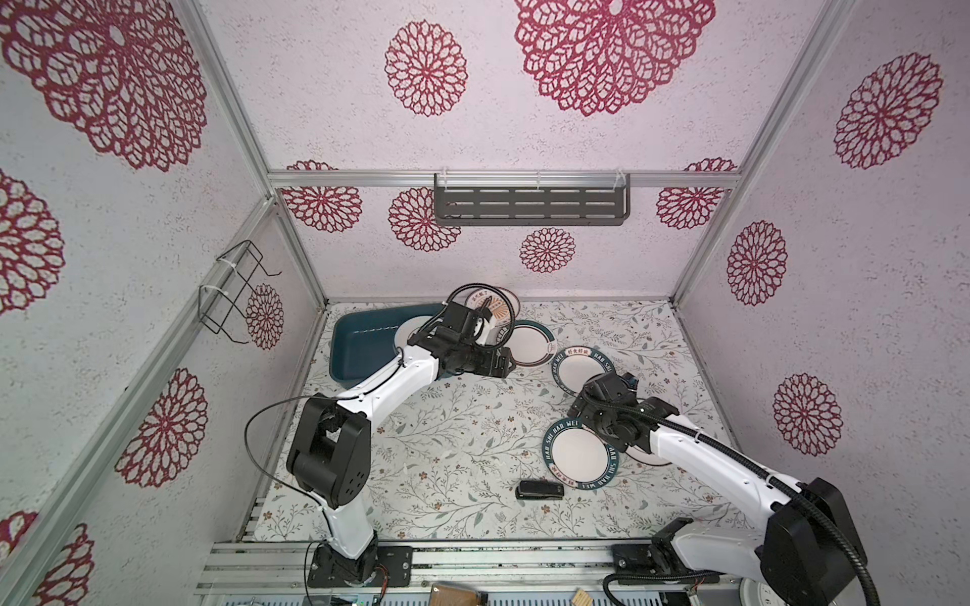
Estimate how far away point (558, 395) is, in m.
1.013
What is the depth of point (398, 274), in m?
1.216
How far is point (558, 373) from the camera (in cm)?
105.1
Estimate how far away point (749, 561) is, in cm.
49.6
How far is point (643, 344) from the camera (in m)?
1.137
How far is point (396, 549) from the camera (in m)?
0.775
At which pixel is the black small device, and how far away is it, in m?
(530, 489), 0.858 m
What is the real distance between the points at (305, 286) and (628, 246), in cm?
101.6
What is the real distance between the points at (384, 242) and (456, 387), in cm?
48.2
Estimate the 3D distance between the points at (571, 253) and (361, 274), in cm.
66.8
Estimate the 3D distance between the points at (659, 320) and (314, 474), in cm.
107.7
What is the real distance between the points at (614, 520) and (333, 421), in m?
0.638
